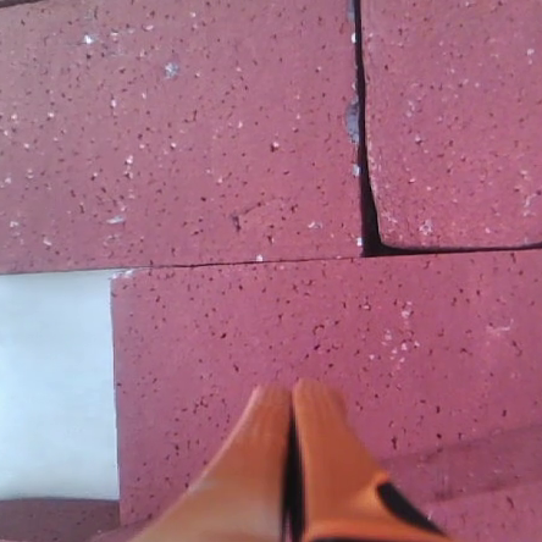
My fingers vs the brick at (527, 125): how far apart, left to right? right 8.4 cm
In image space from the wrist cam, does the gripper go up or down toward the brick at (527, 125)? up
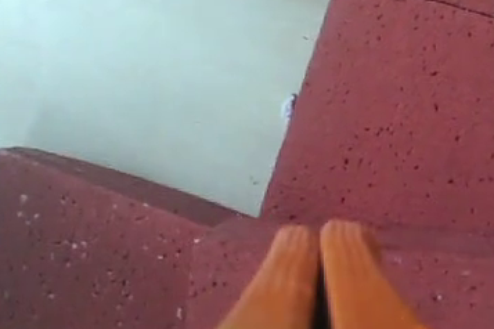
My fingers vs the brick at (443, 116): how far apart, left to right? right 5.1 cm
